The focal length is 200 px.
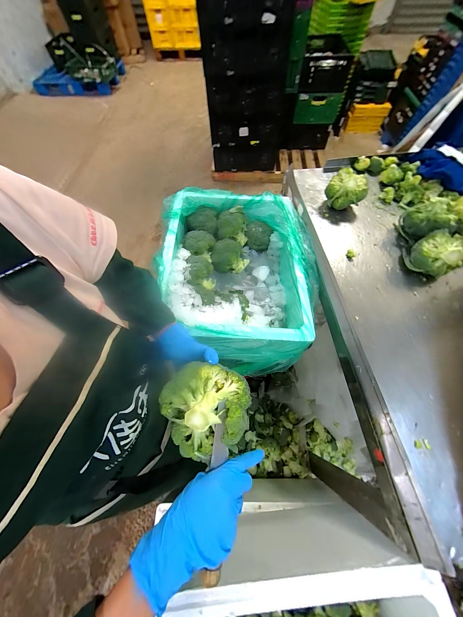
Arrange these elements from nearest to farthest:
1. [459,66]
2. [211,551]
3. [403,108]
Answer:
[211,551]
[459,66]
[403,108]

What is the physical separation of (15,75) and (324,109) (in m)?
2.28

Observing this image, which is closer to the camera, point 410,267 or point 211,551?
point 211,551

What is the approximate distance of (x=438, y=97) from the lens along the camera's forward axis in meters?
1.04

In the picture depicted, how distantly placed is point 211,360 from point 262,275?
1.501ft

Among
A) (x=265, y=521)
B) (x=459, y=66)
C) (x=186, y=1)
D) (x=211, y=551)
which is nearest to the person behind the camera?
(x=211, y=551)

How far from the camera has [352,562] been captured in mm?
342

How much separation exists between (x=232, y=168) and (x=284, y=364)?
5.902 feet

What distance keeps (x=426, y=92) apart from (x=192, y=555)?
2.06 m

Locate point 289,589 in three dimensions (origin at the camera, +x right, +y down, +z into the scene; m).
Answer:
(0.091, 0.445, 0.322)

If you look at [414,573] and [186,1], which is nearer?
[414,573]

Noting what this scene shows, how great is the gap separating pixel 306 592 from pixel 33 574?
3.805 feet

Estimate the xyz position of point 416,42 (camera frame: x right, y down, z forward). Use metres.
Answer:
(1.006, -1.446, 1.108)

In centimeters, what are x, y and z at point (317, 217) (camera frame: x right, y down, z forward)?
(27.8, -29.5, 65.8)

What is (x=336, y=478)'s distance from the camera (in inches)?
23.53

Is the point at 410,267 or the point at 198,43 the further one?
the point at 198,43

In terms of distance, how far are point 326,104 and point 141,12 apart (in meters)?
1.68

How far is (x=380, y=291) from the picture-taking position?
0.54 metres

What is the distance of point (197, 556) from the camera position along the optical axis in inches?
8.51

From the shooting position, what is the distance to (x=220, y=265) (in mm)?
703

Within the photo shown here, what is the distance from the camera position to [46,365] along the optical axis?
189mm

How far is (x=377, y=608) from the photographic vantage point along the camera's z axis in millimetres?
433

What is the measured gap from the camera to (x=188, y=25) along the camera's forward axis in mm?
1644
